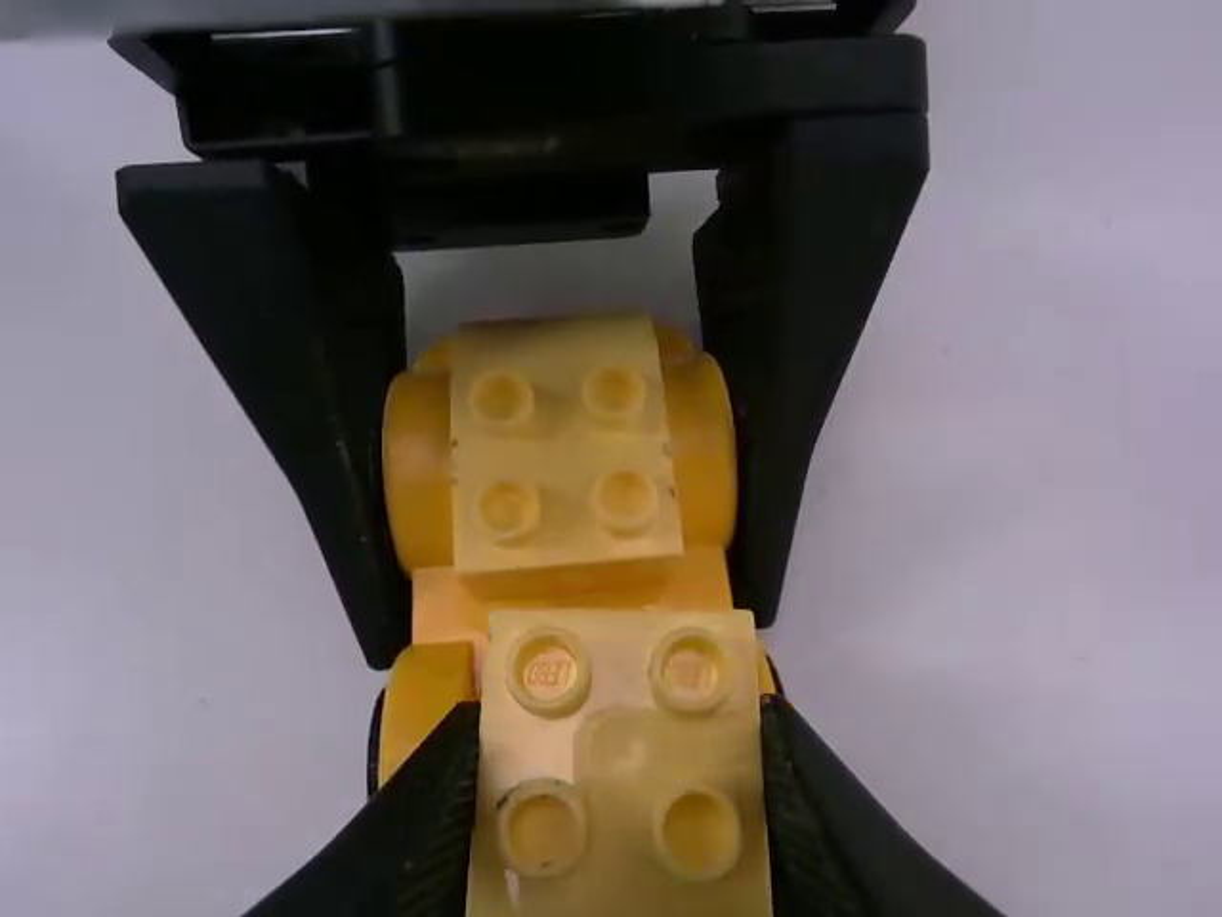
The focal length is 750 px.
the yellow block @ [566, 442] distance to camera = 10.9 cm
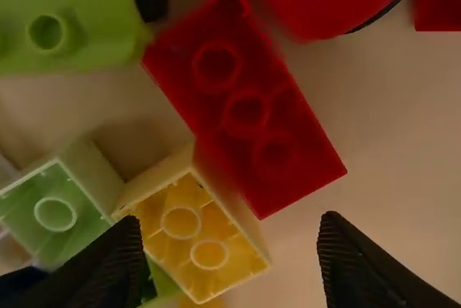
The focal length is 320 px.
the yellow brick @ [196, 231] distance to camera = 10.9 cm
